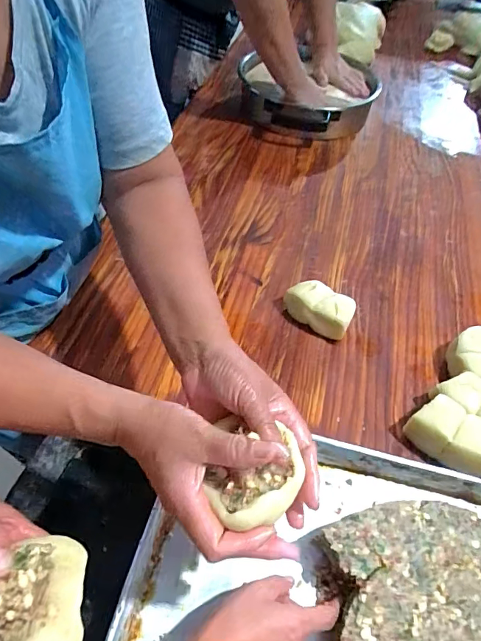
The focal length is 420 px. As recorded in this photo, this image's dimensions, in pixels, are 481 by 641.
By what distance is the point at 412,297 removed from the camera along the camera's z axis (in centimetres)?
68.2

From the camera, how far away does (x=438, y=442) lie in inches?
19.26

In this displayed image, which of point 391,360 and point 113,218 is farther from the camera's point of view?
point 391,360

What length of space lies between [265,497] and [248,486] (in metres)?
0.015

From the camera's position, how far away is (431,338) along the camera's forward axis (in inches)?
24.53

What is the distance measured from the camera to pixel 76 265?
55.2cm

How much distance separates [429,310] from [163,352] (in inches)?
16.32

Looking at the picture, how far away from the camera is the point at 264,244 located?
73.3cm

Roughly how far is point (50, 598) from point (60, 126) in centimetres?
34.2

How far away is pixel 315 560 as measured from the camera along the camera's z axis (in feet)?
1.518

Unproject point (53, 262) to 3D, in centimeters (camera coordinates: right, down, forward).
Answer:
(-21.7, -6.7, 49.7)

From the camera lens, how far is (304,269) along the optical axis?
0.700 meters

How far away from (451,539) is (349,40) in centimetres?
133.3

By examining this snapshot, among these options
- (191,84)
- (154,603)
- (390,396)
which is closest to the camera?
(154,603)

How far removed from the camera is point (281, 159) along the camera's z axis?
0.903 m

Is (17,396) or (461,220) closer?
(17,396)

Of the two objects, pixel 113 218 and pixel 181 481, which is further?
pixel 113 218

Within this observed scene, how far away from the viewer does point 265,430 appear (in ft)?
1.058

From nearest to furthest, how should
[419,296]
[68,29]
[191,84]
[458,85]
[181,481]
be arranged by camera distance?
1. [181,481]
2. [68,29]
3. [419,296]
4. [191,84]
5. [458,85]

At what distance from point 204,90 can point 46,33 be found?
79.8 centimetres

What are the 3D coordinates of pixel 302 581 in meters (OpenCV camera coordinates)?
(0.067, 0.284, 0.454)

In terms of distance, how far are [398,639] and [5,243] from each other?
495 mm

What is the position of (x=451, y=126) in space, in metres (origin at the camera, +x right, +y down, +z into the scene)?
(0.519, -0.476, 1.045)
